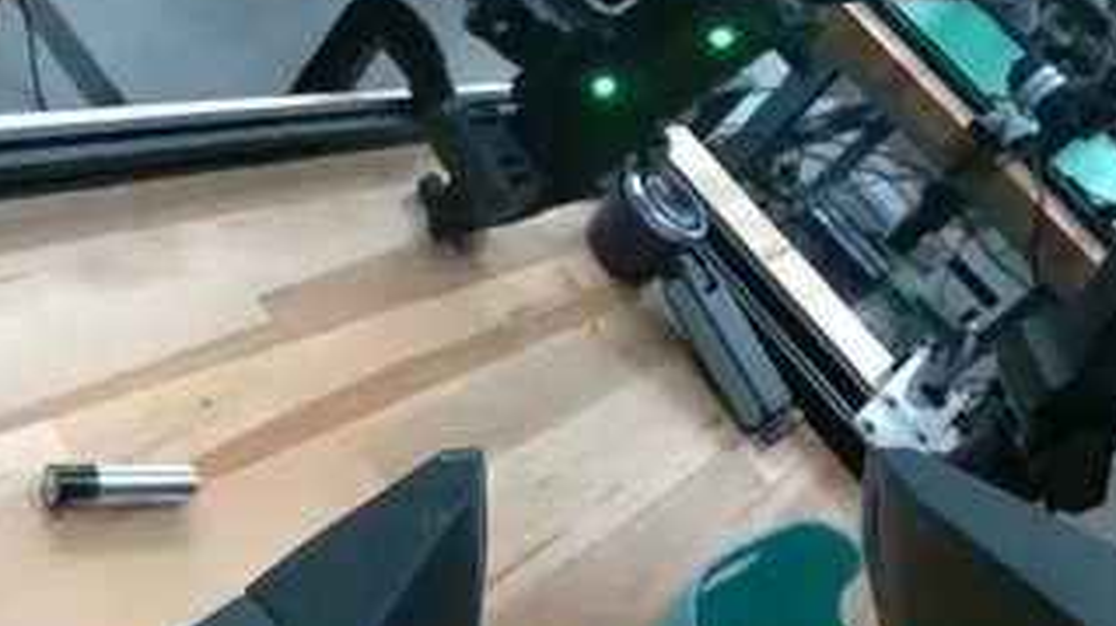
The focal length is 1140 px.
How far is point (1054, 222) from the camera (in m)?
1.67
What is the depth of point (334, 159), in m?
0.60
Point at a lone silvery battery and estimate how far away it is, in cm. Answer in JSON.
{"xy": [120, 491], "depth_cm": 38.9}
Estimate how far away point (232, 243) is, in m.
0.51
